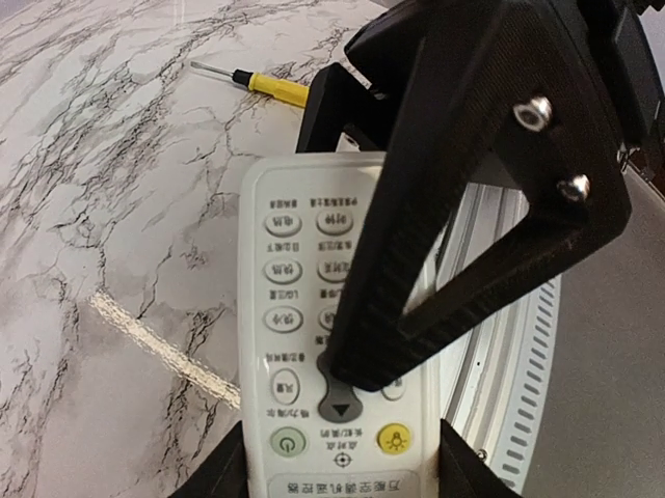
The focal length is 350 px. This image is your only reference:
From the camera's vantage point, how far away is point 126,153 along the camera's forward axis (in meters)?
0.234

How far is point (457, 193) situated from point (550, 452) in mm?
268

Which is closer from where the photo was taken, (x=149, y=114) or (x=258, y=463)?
(x=258, y=463)

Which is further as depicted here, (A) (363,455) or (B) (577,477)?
(B) (577,477)

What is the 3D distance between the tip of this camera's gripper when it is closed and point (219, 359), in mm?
119

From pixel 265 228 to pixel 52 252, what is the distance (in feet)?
0.665

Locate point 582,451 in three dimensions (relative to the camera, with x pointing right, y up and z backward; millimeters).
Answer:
(206, -166, -216)

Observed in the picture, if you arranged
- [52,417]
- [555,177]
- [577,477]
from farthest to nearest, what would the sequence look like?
[577,477] → [52,417] → [555,177]

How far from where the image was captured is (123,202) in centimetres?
21.5

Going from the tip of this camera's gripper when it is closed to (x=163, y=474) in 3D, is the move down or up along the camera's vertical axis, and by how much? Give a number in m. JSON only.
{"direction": "down", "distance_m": 0.066}

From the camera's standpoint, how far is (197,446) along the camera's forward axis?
0.163 m

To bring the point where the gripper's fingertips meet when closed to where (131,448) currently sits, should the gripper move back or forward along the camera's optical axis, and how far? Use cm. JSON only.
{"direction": "forward", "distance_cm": 5.7}

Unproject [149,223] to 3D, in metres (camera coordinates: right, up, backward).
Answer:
(-0.129, 0.022, -0.214)

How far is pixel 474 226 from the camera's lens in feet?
0.963

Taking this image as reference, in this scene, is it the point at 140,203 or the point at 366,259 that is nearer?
the point at 366,259

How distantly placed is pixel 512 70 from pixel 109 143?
29.3cm

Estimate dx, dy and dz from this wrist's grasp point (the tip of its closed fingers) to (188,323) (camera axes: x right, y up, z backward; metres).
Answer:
(-0.090, 0.014, -0.100)

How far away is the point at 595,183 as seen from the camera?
5.7 cm

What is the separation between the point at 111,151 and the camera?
231mm

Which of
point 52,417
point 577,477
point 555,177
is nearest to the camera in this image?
point 555,177

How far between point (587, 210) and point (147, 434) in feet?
0.704

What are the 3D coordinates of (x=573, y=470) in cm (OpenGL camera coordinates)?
(19.2, -17.6, -20.7)

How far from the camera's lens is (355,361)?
2.62 inches

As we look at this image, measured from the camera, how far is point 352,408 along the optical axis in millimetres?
75

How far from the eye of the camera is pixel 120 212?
212 millimetres

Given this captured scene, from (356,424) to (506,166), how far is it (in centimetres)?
6.7

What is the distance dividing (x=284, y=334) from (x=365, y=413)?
26 mm
